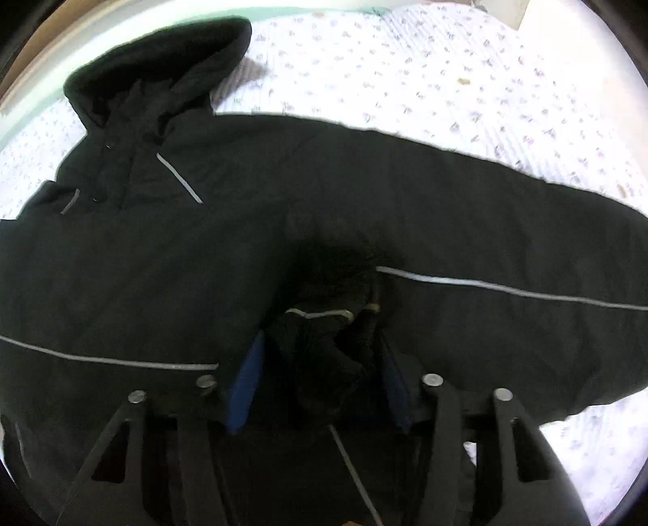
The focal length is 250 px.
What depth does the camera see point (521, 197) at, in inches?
6.1
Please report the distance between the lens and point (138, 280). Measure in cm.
14.2
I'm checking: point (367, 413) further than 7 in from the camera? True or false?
false
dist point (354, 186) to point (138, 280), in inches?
6.6
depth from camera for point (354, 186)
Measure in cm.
16.7
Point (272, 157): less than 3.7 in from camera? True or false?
false
